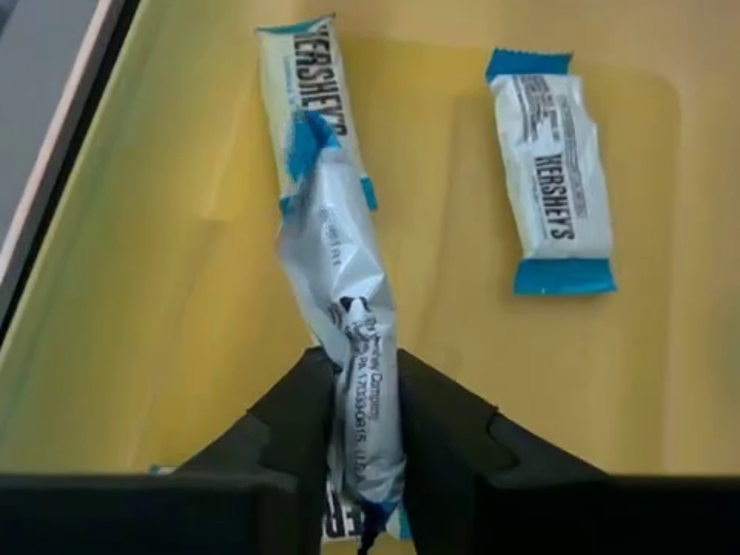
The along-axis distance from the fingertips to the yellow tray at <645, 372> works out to 1.8 inches.
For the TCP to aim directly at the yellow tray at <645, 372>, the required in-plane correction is 3.8 inches to the right and 1.1 inches down.
